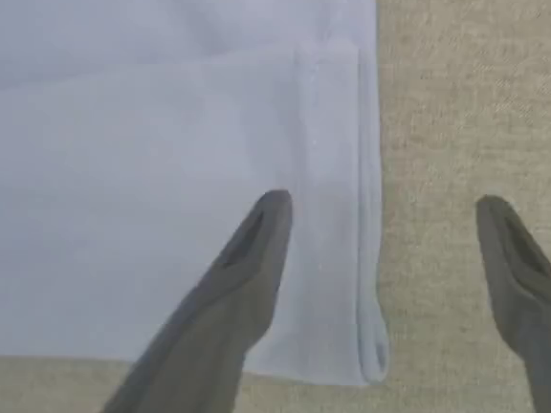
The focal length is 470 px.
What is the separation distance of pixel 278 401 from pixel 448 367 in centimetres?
5.8

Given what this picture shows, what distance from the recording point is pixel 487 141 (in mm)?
132

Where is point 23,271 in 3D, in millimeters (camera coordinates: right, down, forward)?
(-81, 21, 173)

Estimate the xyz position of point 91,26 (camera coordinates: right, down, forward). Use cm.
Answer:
(-5.7, -5.7, 15.4)

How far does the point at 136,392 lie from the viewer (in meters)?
0.068

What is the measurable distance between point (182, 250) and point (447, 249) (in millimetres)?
83

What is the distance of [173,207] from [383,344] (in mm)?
79

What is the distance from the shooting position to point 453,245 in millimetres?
138

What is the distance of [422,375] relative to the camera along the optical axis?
152 millimetres

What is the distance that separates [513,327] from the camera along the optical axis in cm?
8.2

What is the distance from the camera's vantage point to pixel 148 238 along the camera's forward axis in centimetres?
16.0

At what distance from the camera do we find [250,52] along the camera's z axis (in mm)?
142

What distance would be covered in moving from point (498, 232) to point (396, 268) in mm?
56

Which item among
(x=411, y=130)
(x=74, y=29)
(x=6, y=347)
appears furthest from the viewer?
(x=6, y=347)

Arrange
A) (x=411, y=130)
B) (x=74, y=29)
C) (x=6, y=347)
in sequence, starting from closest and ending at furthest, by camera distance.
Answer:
(x=411, y=130) → (x=74, y=29) → (x=6, y=347)

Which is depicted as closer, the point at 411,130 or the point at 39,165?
the point at 411,130

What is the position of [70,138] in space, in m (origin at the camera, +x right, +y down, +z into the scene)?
(-0.064, -0.022, 0.161)

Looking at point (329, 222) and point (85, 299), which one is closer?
point (329, 222)

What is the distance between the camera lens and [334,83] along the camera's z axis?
136 millimetres

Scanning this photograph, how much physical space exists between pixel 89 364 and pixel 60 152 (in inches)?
2.81

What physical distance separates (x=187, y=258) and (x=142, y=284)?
0.017 meters

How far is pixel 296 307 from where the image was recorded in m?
0.155
